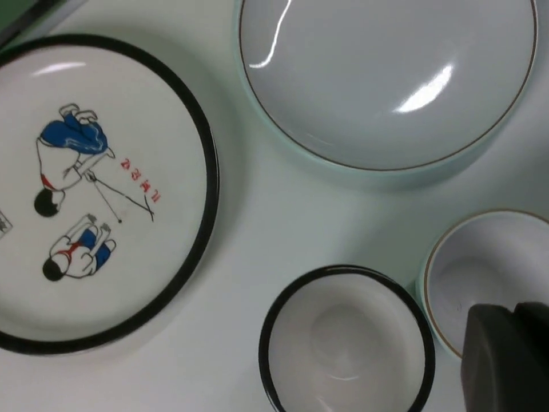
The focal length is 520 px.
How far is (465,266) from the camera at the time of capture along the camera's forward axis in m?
0.295

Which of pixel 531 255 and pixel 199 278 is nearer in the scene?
pixel 531 255

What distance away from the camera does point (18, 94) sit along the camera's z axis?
13.16 inches

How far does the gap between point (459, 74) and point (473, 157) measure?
51 mm

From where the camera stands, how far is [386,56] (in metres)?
0.320

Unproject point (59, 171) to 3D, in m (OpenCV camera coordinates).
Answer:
(-0.132, -0.021, 0.328)

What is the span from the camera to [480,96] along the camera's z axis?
0.302 m

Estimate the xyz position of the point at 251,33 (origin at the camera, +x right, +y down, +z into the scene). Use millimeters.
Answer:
(-14, -106, 321)

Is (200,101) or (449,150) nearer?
(449,150)

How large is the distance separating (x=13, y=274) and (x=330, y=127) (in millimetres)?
210

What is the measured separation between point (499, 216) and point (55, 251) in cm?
25.5

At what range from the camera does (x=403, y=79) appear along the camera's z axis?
0.316m

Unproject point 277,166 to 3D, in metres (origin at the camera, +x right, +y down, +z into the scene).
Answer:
(0.002, -0.024, 0.320)

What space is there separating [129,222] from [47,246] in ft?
0.167

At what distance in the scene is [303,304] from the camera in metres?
0.247

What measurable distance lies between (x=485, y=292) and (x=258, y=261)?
133 millimetres

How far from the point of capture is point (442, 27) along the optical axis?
0.319 meters

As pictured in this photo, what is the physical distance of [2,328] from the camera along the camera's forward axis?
30.5cm

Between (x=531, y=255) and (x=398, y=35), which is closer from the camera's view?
(x=531, y=255)

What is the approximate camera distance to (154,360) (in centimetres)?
30.7

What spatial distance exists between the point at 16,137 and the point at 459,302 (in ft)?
0.942
